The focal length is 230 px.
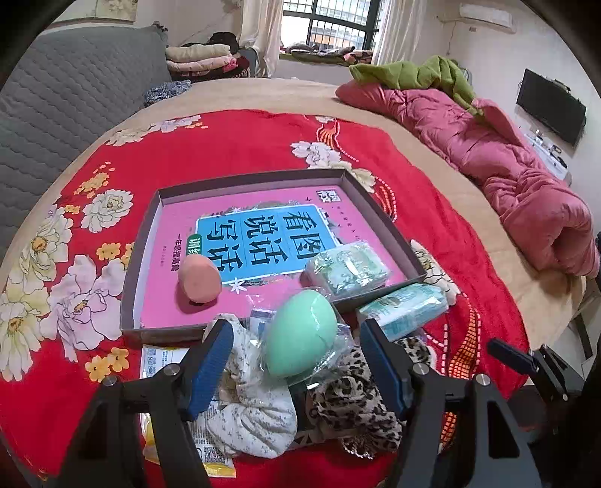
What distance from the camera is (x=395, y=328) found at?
0.17m

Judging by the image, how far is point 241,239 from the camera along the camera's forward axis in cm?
26.7

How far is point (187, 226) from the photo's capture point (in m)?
0.28

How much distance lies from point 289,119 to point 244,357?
599mm

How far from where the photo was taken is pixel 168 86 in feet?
2.87

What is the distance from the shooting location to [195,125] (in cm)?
47.7

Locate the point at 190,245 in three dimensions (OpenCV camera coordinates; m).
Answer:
(-0.130, -0.021, 0.257)

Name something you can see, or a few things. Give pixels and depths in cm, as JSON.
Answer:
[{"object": "shallow box", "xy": [370, 213], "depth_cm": 30.3}, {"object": "red floral blanket", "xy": [233, 142], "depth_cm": 43.3}, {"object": "tissue pack", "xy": [347, 268], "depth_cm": 21.8}]

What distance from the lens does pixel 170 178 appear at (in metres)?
0.34

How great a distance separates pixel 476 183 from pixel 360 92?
0.64 meters

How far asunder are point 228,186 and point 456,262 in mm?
367

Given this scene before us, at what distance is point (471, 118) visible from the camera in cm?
58.4

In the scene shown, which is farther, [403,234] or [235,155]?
[235,155]

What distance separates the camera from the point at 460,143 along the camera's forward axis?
1.919ft

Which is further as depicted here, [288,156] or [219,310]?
[288,156]

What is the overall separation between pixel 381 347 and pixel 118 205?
39.8 centimetres

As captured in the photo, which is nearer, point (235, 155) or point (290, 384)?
point (290, 384)

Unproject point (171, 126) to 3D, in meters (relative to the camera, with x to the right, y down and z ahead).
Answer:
(-0.345, -0.370, 0.476)
